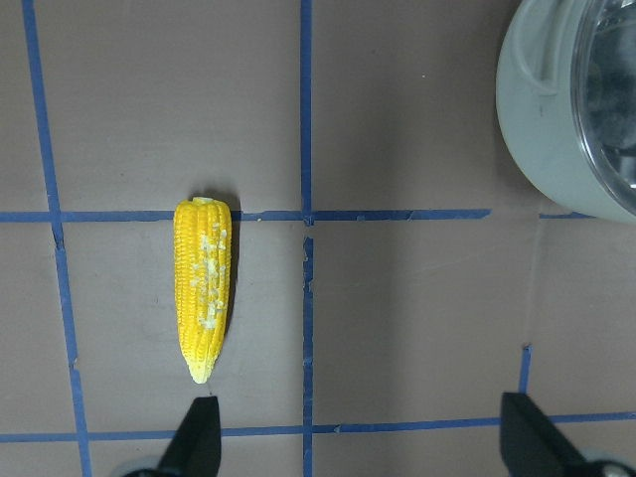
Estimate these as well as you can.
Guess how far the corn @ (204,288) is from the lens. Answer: 16.4 inches.
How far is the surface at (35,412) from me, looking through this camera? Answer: 19.0 inches.
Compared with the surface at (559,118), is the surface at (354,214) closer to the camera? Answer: No.
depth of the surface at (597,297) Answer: 19.4 inches.
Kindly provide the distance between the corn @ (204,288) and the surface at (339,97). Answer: 8.5 inches.
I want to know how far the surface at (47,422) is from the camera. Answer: 19.1 inches.
